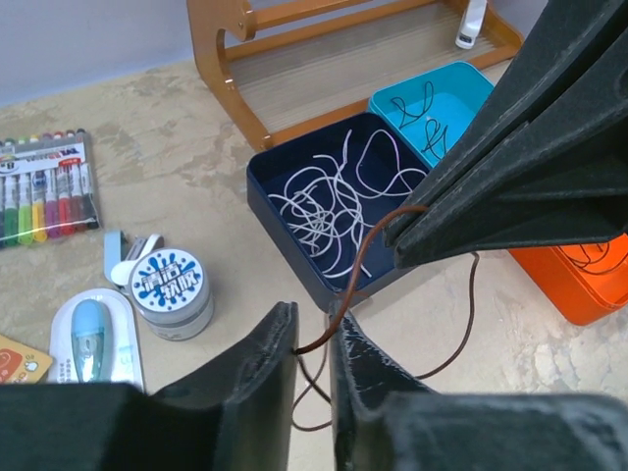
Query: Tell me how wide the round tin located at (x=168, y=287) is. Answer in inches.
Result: 2.3 inches
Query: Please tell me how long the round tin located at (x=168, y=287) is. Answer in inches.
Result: 3.4 inches
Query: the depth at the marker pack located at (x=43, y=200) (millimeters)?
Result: 439 millimeters
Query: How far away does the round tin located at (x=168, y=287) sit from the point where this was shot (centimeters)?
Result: 35.5 centimeters
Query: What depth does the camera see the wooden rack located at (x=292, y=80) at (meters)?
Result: 0.601 meters
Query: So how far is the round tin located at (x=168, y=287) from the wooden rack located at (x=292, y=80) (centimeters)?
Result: 37.2 centimeters
